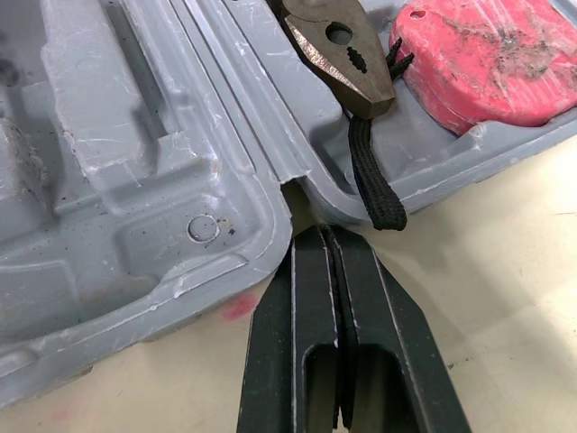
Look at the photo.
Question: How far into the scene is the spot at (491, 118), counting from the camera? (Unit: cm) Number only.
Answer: 10.2

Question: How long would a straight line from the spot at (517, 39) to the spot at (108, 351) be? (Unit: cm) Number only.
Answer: 13.9

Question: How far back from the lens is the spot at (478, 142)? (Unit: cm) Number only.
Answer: 10.0

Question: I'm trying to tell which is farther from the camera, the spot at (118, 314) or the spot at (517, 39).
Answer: spot at (517, 39)

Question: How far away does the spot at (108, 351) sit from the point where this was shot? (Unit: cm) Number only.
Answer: 6.5

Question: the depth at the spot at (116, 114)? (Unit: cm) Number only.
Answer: 9.1

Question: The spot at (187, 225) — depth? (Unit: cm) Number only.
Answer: 9.1

